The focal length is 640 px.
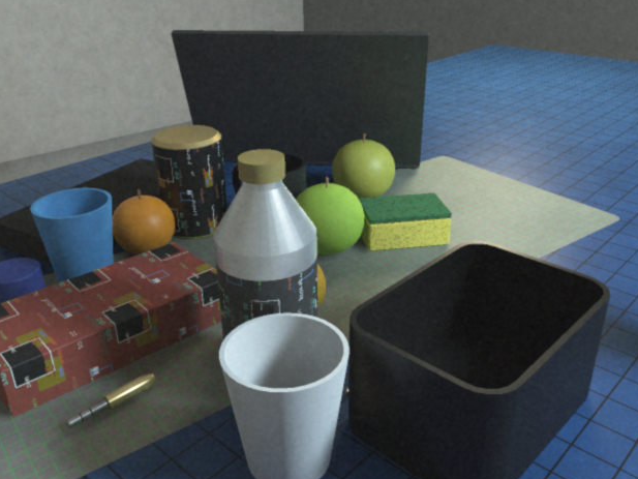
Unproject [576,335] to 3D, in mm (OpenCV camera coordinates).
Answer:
(159, 59, 395)

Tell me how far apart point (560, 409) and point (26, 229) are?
1.754ft

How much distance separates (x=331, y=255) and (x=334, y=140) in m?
0.254

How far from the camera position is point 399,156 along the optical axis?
2.862ft

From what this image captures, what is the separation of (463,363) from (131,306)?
0.264 meters

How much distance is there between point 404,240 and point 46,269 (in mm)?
369

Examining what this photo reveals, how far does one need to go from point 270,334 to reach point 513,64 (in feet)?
4.196

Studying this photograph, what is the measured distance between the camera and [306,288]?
1.402 feet

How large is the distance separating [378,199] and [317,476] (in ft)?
1.187

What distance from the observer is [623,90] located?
4.141 feet

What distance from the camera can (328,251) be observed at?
2.102ft

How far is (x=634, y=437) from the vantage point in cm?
42.9

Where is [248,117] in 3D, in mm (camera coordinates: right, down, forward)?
(-95, -165, 858)

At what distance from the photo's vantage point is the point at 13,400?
44.6 cm

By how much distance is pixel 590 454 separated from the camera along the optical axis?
416 mm

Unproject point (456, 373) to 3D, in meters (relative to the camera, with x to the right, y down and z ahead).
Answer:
(0.104, 0.102, 0.485)

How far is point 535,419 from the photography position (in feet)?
1.264

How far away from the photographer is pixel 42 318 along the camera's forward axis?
1.608 ft
